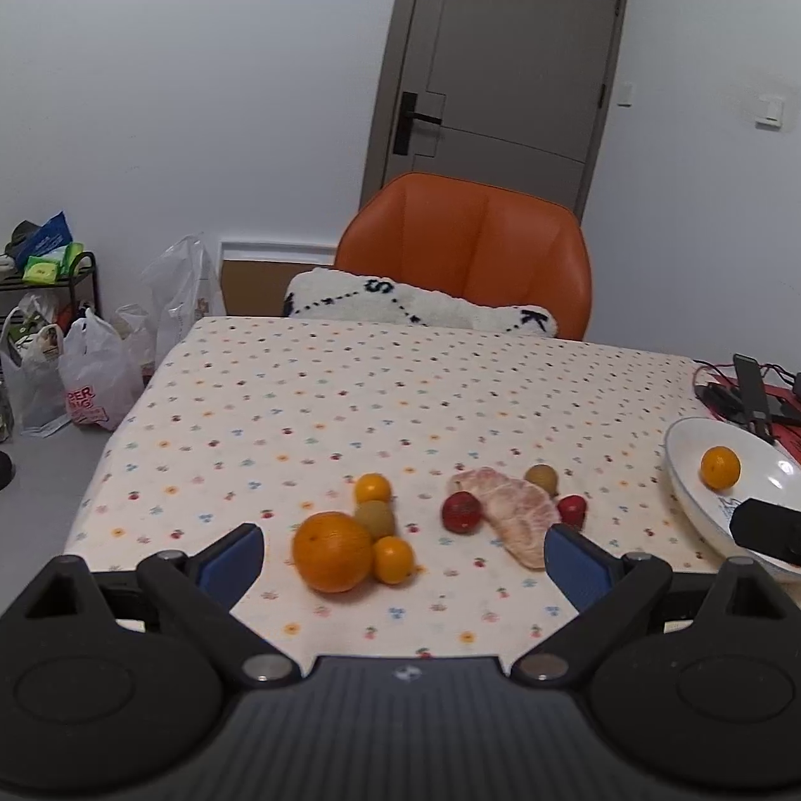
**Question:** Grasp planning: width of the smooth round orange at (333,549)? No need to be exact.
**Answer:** Around 4cm across.

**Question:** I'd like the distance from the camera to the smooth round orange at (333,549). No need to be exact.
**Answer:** About 22cm.

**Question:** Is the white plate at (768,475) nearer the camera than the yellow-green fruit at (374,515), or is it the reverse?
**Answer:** The yellow-green fruit, I think.

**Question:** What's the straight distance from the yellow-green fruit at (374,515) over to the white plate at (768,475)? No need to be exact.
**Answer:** ~39cm

